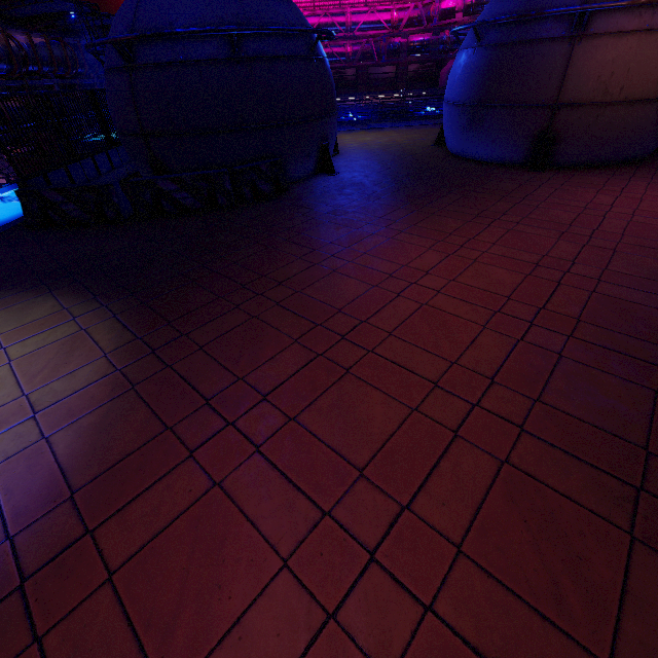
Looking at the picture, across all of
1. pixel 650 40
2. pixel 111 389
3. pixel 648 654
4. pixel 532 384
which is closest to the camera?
pixel 648 654

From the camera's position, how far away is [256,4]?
28.4ft

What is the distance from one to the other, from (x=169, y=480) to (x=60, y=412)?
1719 millimetres

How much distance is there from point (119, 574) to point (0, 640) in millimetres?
693

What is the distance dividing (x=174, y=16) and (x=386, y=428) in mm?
11032

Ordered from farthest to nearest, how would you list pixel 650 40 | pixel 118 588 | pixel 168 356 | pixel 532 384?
pixel 650 40
pixel 168 356
pixel 532 384
pixel 118 588

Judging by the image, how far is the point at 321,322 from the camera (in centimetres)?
463

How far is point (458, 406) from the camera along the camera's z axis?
11.0ft

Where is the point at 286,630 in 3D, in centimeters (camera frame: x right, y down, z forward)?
(-27, 189, 206)

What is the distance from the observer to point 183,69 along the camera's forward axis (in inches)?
331

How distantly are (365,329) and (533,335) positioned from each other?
6.91 ft

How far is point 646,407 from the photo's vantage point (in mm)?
3221

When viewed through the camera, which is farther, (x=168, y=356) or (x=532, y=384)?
(x=168, y=356)

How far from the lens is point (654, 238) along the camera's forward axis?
6.16 metres

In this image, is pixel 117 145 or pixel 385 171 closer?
pixel 385 171

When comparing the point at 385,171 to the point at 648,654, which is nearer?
the point at 648,654

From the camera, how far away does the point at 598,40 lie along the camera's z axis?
28.4 feet

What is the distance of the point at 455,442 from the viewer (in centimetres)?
303

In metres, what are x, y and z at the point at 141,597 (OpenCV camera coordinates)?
(-1.28, 1.83, 2.24)

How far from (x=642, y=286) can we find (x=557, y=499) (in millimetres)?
4175

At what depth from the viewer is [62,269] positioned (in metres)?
6.48

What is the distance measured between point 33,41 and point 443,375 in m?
28.6

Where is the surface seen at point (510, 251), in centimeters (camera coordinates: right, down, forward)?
(334, -143, 605)
